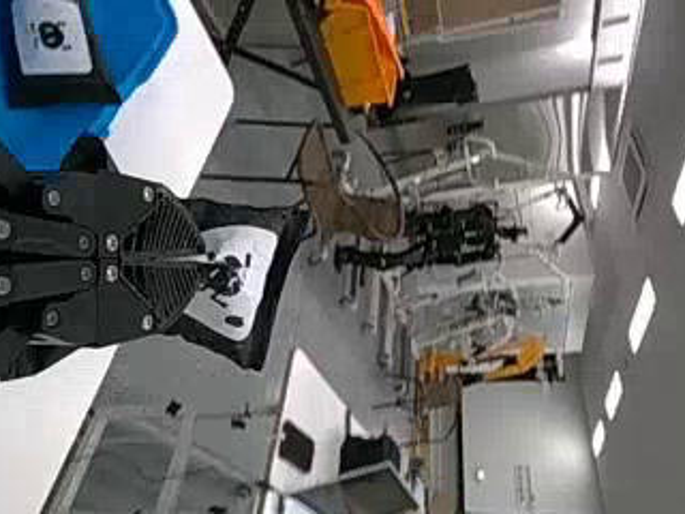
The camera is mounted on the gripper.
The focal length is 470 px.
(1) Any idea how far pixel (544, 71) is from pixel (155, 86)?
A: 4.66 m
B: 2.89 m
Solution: A
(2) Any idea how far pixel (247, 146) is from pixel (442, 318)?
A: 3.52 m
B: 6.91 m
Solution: A
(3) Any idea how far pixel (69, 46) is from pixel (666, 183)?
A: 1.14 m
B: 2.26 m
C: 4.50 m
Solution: C
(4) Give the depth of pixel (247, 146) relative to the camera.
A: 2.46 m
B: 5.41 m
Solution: A
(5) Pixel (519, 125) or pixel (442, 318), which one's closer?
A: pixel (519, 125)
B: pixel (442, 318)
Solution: A
